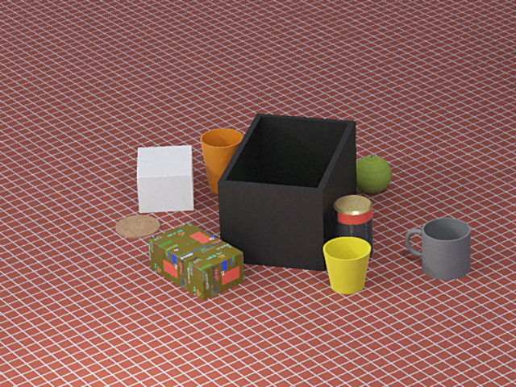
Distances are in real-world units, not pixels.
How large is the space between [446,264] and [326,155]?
40.4 centimetres

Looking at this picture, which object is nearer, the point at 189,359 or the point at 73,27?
the point at 189,359

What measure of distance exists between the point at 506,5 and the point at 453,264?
130.8cm

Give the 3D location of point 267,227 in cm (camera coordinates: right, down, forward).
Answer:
(1.7, 6.4, 392.3)

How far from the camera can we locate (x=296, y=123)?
4.136 metres

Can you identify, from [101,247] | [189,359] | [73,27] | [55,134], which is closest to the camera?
[189,359]

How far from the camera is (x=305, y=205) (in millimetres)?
3880

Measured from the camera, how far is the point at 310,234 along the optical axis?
153.82 inches

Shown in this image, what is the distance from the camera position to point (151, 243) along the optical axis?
12.915ft

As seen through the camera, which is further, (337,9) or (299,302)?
(337,9)

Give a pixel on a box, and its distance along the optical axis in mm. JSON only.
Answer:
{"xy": [165, 179], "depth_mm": 4134}

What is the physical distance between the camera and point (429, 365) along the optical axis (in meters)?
3.638

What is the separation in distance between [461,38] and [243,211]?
1138mm

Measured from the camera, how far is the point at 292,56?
480.6 cm

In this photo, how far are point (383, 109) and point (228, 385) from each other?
111.9 centimetres

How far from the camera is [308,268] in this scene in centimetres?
394.3

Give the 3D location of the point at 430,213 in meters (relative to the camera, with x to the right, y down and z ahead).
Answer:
(0.340, 0.039, 4.123)

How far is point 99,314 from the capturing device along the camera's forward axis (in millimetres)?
3828
